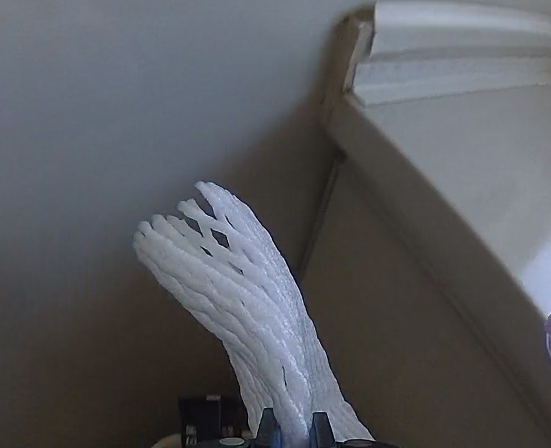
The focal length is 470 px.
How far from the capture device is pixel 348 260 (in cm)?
34.4

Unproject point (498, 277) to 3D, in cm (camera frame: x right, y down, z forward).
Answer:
(11.0, 2.3, 20.9)

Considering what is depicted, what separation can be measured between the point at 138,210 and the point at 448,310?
0.193 meters

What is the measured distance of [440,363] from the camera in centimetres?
28.1

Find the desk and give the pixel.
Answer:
(536,153)

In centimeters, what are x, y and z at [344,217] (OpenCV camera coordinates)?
(4.9, -0.5, 33.0)

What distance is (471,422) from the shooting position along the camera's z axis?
266 millimetres

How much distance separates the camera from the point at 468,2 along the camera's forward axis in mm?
273

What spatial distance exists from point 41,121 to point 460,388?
0.286m

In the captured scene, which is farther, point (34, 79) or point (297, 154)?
point (297, 154)

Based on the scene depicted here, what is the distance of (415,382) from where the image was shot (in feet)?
1.030

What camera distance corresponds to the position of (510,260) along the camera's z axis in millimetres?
211

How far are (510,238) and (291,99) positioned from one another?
145mm

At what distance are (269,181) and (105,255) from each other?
0.384 feet

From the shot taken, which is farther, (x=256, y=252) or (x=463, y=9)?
(x=463, y=9)

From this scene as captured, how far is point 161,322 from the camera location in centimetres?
35.8

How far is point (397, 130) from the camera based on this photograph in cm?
26.3
